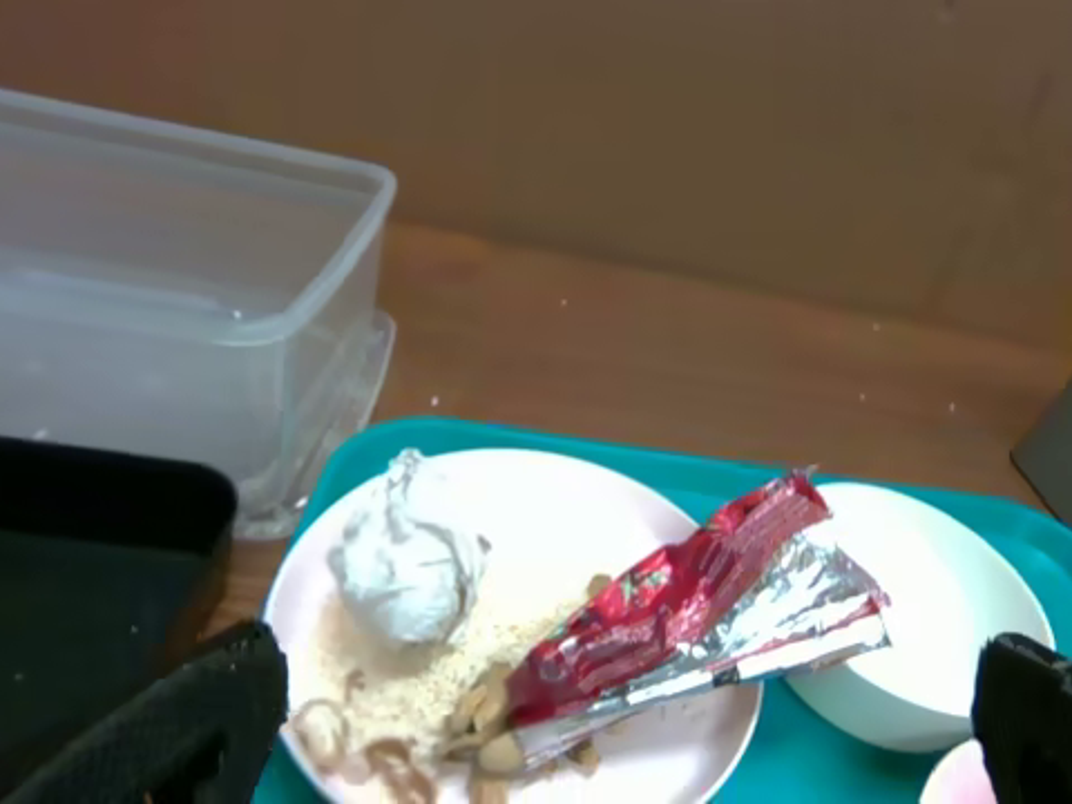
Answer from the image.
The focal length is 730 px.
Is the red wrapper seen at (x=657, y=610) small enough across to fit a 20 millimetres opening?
no

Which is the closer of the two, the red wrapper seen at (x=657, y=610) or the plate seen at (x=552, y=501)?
the red wrapper

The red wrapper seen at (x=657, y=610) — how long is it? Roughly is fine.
119 millimetres

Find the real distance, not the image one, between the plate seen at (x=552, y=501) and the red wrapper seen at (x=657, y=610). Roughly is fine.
115 millimetres

